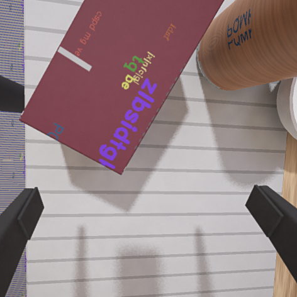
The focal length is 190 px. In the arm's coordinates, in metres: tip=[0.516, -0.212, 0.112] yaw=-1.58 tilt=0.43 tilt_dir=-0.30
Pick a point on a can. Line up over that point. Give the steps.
Can: pixel (265, 41)
Going straight down, the gripper lands at: (124, 160)
Gap right in the picture ~ 0.070 m
Gap up in the picture ~ 0.080 m
Picture right, in the arm's axes = (cos(yaw), sin(yaw)) = (cos(-1.58), sin(-1.58)) = (-0.009, -1.000)
Picture up, in the arm's axes = (-sin(yaw), cos(yaw)) = (1.000, -0.009)
Move = gap right * picture right + gap up * picture up = 0.070 * (-0.009, -1.000) + 0.080 * (1.000, -0.009) = (0.079, -0.071) m
Target = tip + move = (0.516, -0.212) + (0.079, -0.071) = (0.595, -0.283) m
Length of the move = sqrt(0.079**2 + (-0.071)**2) = 0.106 m
Lined up before the move (within 0.02 m)? 0.106 >= 0.02, so no
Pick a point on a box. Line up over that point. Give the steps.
Box: pixel (117, 71)
Going straight down, the gripper lands at: (124, 160)
Gap right in the picture ~ -0.012 m
Gap up in the picture ~ 0.062 m
Picture right, in the arm's axes = (cos(yaw), sin(yaw)) = (cos(-1.58), sin(-1.58)) = (-0.009, -1.000)
Picture up, in the arm's axes = (-sin(yaw), cos(yaw)) = (1.000, -0.009)
Move = gap right * picture right + gap up * picture up = -0.012 * (-0.009, -1.000) + 0.062 * (1.000, -0.009) = (0.062, 0.011) m
Target = tip + move = (0.516, -0.212) + (0.062, 0.011) = (0.578, -0.201) m
Length of the move = sqrt(0.062**2 + 0.011**2) = 0.063 m
Lined up before the move (within 0.02 m)? 0.063 >= 0.02, so no
